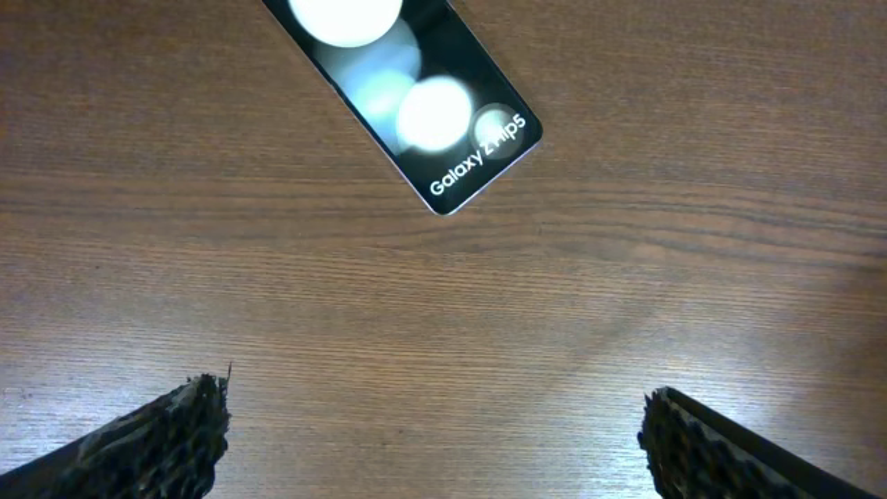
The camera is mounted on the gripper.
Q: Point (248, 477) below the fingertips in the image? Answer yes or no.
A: Yes
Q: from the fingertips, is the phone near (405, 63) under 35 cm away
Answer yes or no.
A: Yes
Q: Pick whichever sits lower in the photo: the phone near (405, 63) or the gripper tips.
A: The gripper tips
